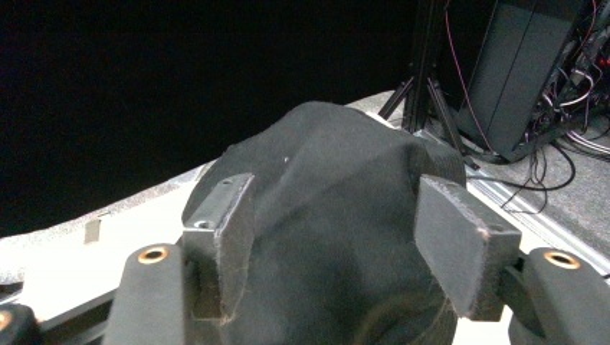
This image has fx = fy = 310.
Is it the surface at 347,258 or the surface at 82,203 that's closer to the camera? -> the surface at 347,258
Is it the surface at 425,62 or the crown at 338,216 that's closer to the camera? -> the crown at 338,216
Is it the surface at 593,105 or the surface at 248,42 that's closer to the camera? -> the surface at 248,42
